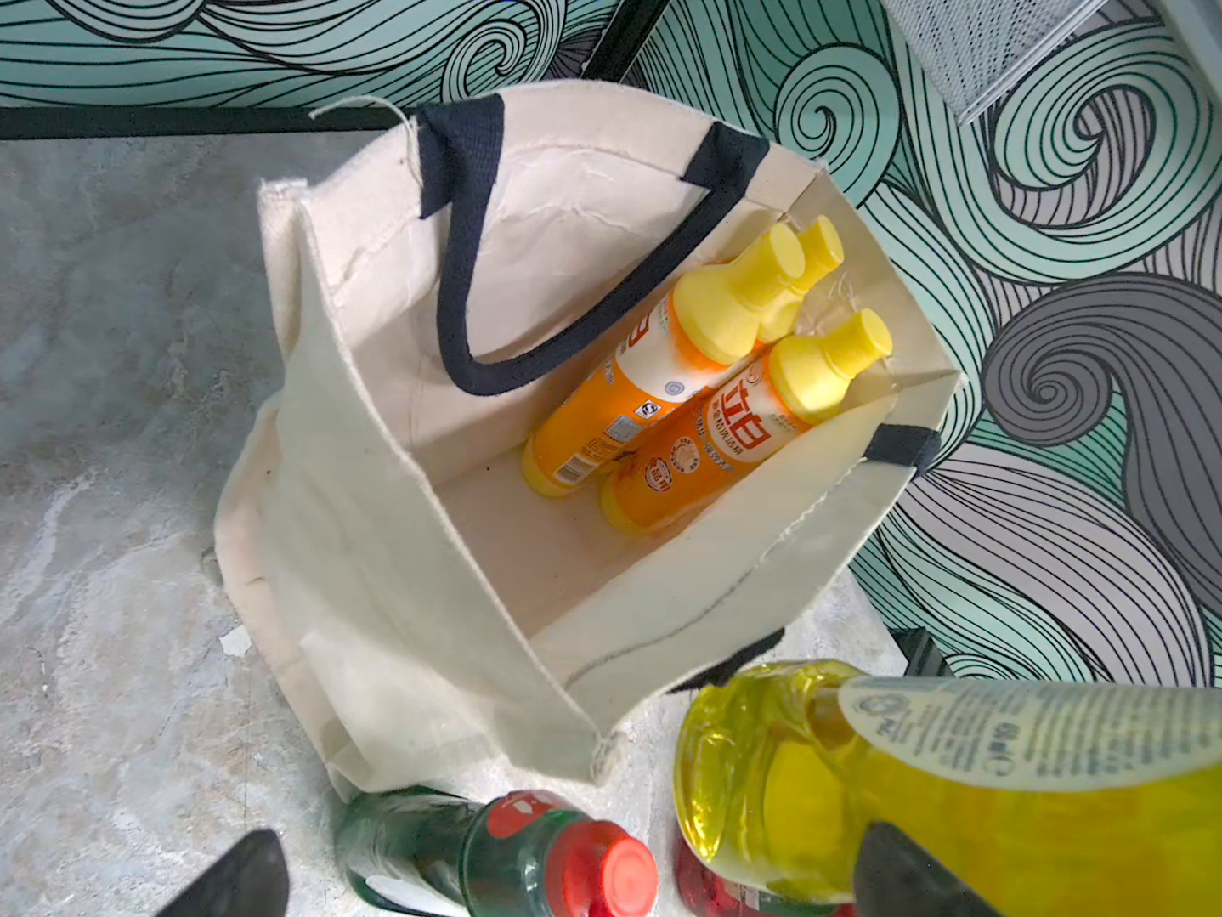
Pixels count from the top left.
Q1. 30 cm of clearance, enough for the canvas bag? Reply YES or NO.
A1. YES

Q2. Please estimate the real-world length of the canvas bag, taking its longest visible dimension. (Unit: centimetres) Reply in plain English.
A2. The longest measurement of the canvas bag is around 40.6 cm.

